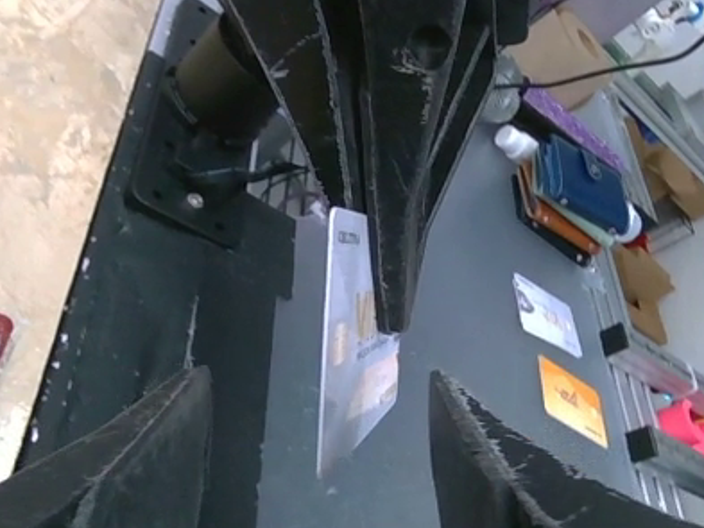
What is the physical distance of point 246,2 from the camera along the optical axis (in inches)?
5.17

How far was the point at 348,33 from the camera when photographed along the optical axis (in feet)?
0.454

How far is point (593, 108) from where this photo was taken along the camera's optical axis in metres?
1.053

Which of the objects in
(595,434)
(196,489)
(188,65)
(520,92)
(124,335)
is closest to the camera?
(196,489)

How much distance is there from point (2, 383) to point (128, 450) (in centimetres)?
22.4

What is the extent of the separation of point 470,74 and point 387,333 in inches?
2.70

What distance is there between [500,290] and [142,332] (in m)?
0.351

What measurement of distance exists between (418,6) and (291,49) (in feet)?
0.090

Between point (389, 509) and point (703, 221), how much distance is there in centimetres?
279.6

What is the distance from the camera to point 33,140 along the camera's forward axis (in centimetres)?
35.9

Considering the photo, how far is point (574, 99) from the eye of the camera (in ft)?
2.731

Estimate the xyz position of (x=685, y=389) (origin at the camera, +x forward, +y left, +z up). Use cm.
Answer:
(73.0, -35.2, -13.2)

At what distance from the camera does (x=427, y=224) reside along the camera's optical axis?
0.603ft

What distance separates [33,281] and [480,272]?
1.248ft

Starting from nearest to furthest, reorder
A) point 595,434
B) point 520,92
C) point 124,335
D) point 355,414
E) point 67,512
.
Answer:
1. point 67,512
2. point 355,414
3. point 124,335
4. point 595,434
5. point 520,92

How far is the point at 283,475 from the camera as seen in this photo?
0.357 metres

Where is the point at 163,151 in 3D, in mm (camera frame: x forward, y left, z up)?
(405, 109, 65)

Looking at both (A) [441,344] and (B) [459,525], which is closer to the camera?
(B) [459,525]

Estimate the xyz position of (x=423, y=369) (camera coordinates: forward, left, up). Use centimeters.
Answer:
(47.9, -4.9, -7.3)

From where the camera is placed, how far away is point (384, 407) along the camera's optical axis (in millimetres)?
193

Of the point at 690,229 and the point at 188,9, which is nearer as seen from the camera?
the point at 188,9

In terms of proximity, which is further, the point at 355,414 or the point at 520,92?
the point at 520,92

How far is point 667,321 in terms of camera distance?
273.2 centimetres
